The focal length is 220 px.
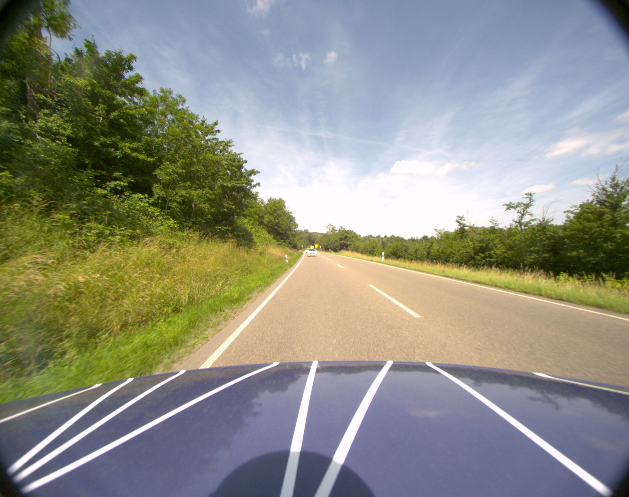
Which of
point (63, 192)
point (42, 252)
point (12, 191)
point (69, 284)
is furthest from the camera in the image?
point (63, 192)

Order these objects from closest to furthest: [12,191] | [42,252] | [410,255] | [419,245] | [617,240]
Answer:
[42,252]
[12,191]
[617,240]
[419,245]
[410,255]

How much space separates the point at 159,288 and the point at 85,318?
167cm

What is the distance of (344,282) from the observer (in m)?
10.6

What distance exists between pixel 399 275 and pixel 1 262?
14.5 m

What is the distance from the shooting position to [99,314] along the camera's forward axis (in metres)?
4.35

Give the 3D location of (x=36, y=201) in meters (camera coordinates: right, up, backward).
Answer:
(-7.07, 1.25, -5.58)

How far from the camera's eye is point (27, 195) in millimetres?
6198

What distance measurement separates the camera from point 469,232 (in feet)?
94.8

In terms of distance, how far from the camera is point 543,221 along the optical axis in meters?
18.0

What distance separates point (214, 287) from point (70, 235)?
396cm

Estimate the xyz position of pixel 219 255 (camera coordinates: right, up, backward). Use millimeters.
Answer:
(-5142, -251, -11814)

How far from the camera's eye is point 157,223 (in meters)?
10.6

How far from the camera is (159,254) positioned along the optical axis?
303 inches

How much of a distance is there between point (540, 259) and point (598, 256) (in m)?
3.35

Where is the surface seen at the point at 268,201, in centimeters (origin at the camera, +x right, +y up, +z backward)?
(-1012, 1076, -4785)

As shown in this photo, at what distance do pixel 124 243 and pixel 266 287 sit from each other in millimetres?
5188

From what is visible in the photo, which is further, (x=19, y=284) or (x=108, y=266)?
(x=108, y=266)

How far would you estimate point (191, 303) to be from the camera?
6.34 meters

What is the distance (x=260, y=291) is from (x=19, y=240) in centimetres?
610

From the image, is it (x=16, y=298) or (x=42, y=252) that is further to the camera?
(x=42, y=252)

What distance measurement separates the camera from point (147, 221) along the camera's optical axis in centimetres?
980

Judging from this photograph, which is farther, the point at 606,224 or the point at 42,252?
the point at 606,224
